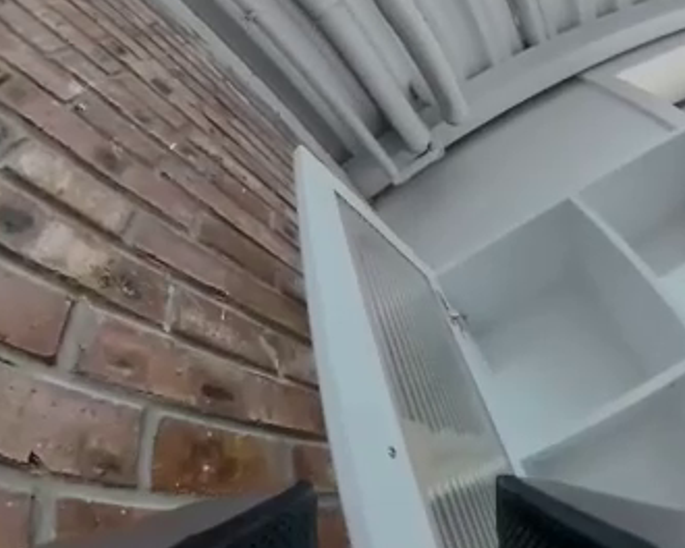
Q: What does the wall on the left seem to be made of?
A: It seems to be made of reddish-brown bricks with mortar between them.
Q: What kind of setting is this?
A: Indoors, by an open cabinet
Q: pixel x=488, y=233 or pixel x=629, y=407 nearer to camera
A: pixel x=629, y=407
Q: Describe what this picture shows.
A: An open white cabinet door with a ribbed, see-through panel stands between a brick wall and empty white shelves, with pale pipes overhead and dark gripper fingers at the bottom edge.
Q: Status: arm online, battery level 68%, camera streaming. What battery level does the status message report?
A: The battery level is reported as 68%.
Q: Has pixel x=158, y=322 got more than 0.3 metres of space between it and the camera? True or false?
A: False.
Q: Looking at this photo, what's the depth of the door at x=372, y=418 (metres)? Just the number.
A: 0.147
